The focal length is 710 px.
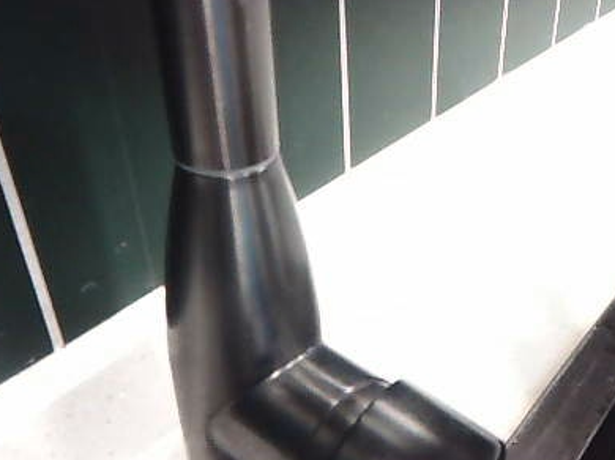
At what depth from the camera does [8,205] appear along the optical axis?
215 millimetres

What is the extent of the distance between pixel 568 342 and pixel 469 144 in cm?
14.3

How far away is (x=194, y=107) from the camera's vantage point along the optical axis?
0.15m

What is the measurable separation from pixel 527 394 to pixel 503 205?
15.7 centimetres

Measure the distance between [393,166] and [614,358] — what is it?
5.51 inches

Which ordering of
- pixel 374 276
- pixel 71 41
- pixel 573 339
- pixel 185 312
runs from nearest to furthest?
1. pixel 185 312
2. pixel 71 41
3. pixel 573 339
4. pixel 374 276

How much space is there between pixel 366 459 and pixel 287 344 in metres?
0.04

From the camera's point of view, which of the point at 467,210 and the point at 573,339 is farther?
the point at 467,210

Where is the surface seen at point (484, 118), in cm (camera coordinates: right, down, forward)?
(10.6, -6.6, 41.9)

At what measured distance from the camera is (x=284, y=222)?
0.18 meters

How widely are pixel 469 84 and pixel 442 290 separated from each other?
0.13m

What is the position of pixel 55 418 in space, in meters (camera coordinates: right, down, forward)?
(-0.080, 0.060, 0.238)

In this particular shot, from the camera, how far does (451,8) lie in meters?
0.37

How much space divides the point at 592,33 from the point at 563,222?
20.0 cm

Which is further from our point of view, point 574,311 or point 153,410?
point 574,311

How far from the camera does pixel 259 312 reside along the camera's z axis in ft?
0.59

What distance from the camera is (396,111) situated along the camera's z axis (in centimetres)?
36.4

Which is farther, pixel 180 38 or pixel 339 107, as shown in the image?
pixel 339 107

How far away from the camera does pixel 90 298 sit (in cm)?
24.9

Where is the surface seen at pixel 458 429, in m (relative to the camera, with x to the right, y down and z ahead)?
(0.035, 0.047, 0.167)

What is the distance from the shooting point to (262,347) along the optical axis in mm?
184

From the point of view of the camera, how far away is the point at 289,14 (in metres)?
0.28

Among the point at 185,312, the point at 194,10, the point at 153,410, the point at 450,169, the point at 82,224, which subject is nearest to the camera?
the point at 194,10
